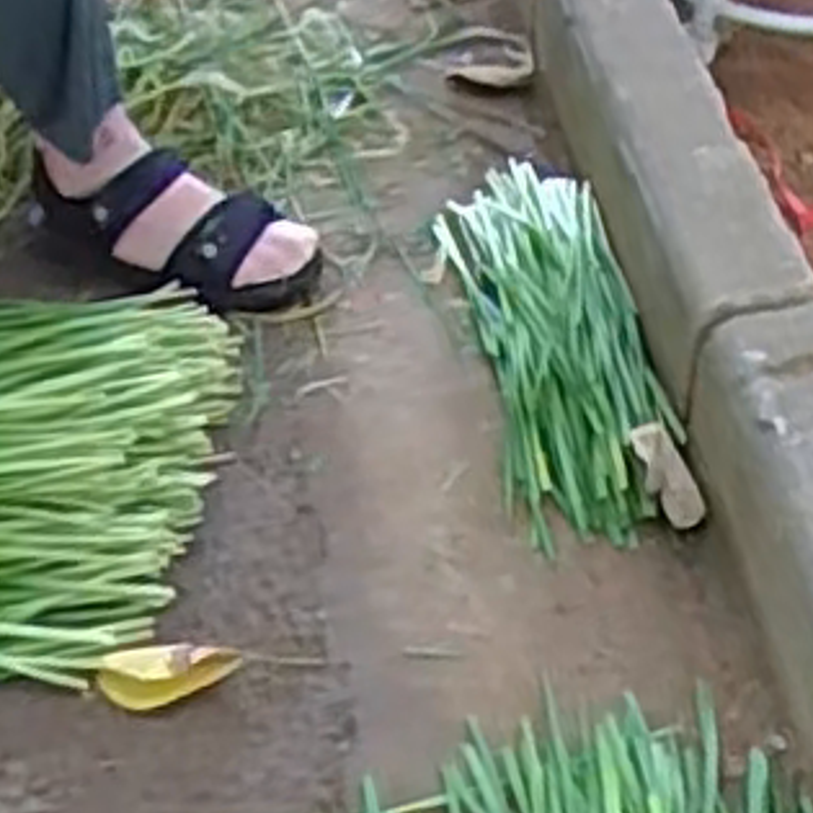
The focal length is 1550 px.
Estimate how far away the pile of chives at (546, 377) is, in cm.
111.2
